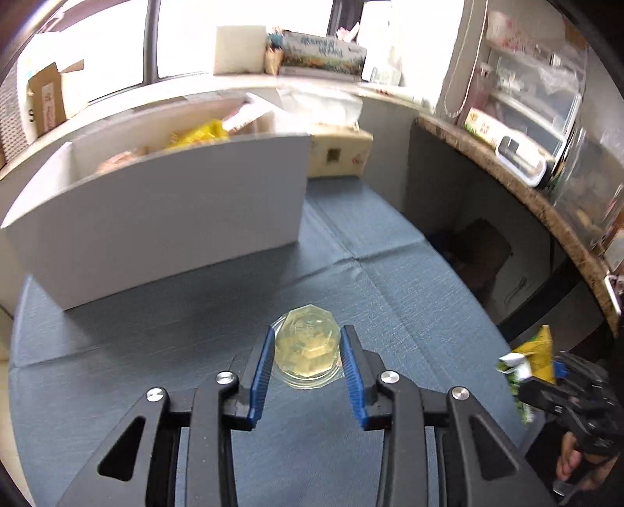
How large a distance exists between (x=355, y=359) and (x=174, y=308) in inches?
6.54

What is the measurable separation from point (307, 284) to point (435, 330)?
0.443 feet

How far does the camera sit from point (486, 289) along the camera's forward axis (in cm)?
103.4

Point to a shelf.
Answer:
(546,194)

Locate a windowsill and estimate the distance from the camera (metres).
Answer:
(187, 91), 0.278 metres

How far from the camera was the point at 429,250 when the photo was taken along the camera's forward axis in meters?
0.283

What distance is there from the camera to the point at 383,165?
0.566m

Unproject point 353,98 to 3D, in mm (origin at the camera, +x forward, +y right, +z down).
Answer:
(296, 70, -265)

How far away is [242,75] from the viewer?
488 millimetres

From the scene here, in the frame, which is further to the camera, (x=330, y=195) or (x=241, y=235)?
(x=330, y=195)

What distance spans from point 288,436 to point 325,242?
19.5 cm

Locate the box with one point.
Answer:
(163, 222)

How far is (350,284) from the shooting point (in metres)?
0.230

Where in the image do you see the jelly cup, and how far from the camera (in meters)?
(308, 351), 0.119 meters

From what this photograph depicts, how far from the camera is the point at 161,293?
0.632ft

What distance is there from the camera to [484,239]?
94.7 centimetres

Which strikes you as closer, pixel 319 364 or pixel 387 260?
pixel 319 364

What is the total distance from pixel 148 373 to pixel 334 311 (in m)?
0.167

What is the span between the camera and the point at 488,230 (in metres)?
0.938

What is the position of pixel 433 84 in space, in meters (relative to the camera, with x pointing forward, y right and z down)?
(0.437, 0.344, -0.509)
